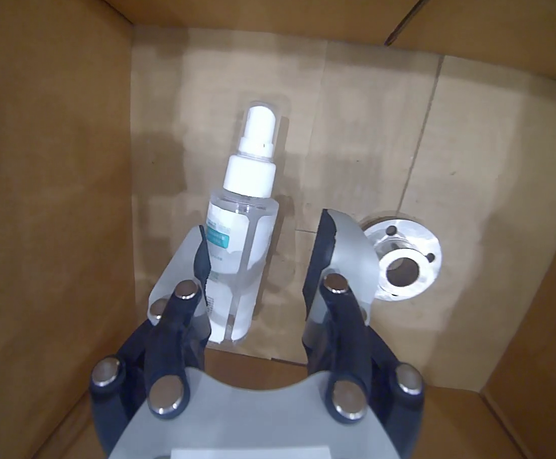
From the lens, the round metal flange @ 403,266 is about 15 centimeters away.
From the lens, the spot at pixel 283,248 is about 16 centimeters away.
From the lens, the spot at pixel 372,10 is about 10 centimeters away.
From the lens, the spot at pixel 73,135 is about 11 centimeters away.
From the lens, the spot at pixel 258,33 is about 13 centimeters away.
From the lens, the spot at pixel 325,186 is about 15 centimeters away.
